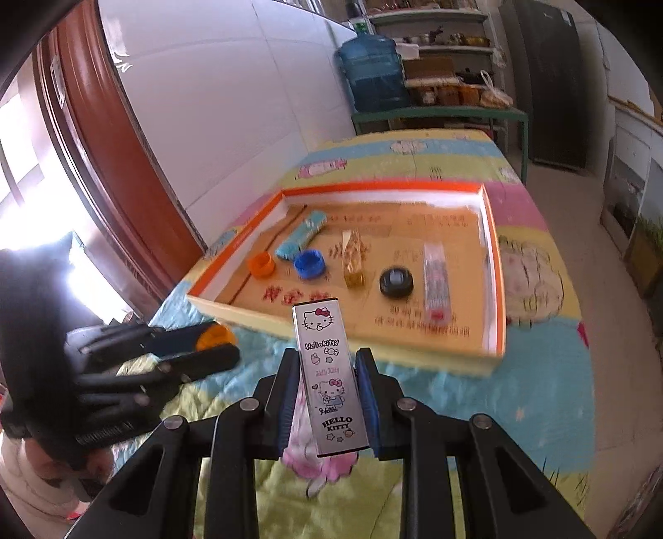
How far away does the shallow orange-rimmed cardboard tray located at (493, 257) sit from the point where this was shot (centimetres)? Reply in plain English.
The shallow orange-rimmed cardboard tray located at (493, 257) has a depth from the camera of 18.5 centimetres.
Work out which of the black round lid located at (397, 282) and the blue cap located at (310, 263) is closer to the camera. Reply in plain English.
Of the black round lid located at (397, 282) and the blue cap located at (310, 263), nearest the camera position is the black round lid.
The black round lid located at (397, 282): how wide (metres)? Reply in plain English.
From the image, the width of the black round lid located at (397, 282) is estimated at 0.029 metres.
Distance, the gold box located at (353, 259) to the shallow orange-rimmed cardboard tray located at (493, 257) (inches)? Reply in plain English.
Straight-line distance, the gold box located at (353, 259) to the shallow orange-rimmed cardboard tray located at (493, 257): 5.1 inches.
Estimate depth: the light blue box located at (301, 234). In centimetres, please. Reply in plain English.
Measured from the camera, the light blue box located at (301, 234) is 29.2 centimetres away.
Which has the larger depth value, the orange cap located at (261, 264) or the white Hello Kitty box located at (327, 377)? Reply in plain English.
Between the orange cap located at (261, 264) and the white Hello Kitty box located at (327, 377), the object deeper in the scene is the orange cap.
